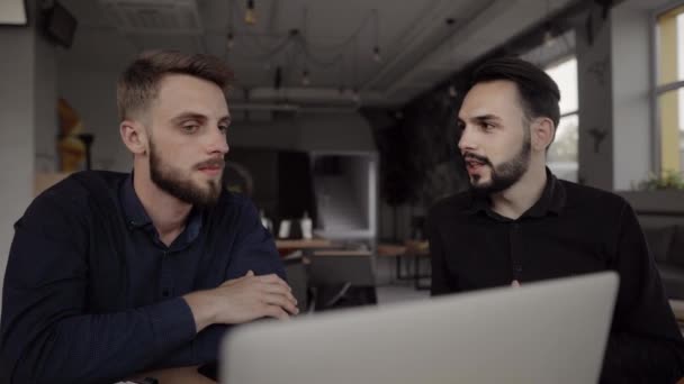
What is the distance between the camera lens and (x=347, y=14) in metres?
6.02

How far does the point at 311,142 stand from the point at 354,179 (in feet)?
6.11

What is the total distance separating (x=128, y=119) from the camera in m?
1.40

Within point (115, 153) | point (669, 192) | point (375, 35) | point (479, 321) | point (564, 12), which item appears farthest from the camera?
point (115, 153)

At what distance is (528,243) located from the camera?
1.37m

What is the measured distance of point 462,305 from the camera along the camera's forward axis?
0.44 metres

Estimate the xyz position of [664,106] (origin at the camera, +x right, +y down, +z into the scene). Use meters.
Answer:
(3.27, -0.87, 5.11)

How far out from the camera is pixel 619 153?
16.8ft

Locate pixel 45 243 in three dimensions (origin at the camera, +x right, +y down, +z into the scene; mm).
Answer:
(-657, 113, 1118)

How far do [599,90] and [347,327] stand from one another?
573 centimetres

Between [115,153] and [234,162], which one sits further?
[234,162]

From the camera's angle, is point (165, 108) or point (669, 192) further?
point (669, 192)

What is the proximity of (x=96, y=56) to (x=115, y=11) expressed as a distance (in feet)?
9.24

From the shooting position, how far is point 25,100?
4422 millimetres

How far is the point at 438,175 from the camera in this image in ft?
30.8

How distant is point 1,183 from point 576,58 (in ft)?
19.3

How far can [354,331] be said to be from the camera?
0.39m

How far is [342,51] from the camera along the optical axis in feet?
24.9

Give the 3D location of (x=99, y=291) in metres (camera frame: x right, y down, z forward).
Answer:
(-0.60, 0.25, 1.25)

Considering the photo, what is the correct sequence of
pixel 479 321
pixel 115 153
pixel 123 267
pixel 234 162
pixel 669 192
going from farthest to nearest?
pixel 234 162 → pixel 115 153 → pixel 669 192 → pixel 123 267 → pixel 479 321

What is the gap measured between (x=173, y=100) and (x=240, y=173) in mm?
10644

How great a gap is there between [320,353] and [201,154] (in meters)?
1.03

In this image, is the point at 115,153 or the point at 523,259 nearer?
the point at 523,259
